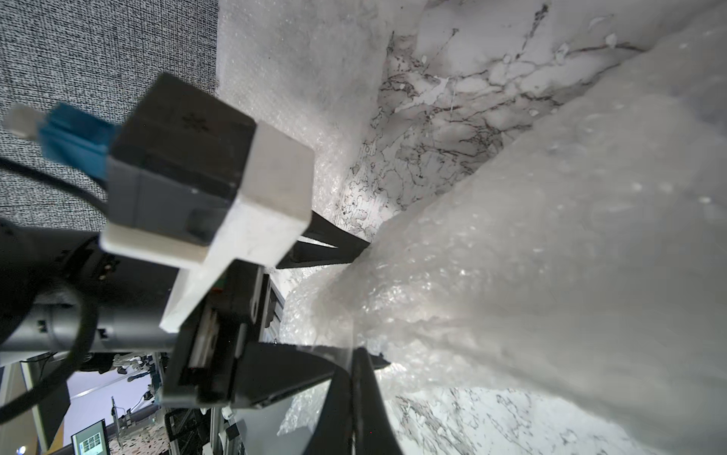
By how much does the camera's distance to the point at (618, 35) exceed its distance to the point at (144, 245) (cm)? A rough figure will do.
Around 5 cm
Find the distance between the point at (177, 95) and the camera. Report lengths in cm. A rough figure will do.
Around 6 cm
Along the viewing direction, how far away is the point at (162, 210) (cm)? A rough figure will do.
Around 6 cm
How far into the scene is the point at (221, 342), counting from the camera (cm)? A rough figure will do.
Around 13 cm
